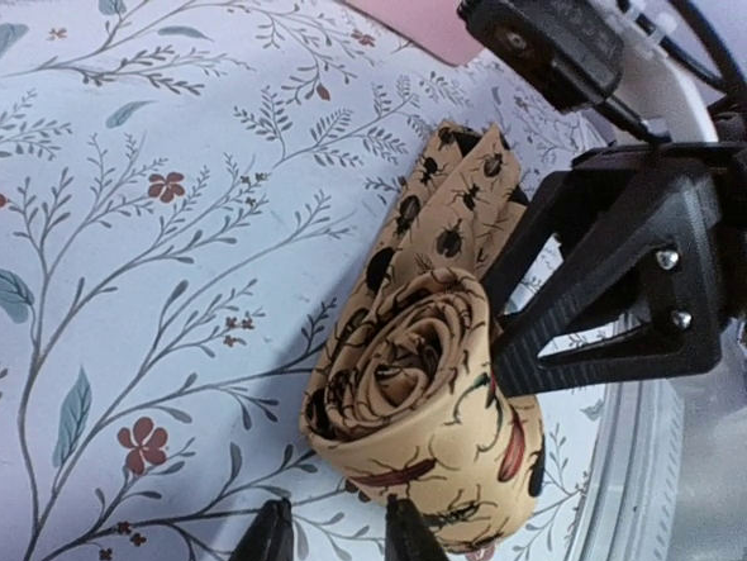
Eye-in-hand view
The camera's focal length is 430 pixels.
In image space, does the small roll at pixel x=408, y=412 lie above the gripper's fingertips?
Yes
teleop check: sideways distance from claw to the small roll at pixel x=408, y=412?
Right: 1.6 centimeters
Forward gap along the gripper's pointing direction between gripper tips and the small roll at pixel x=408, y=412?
Roughly 1.7 centimeters
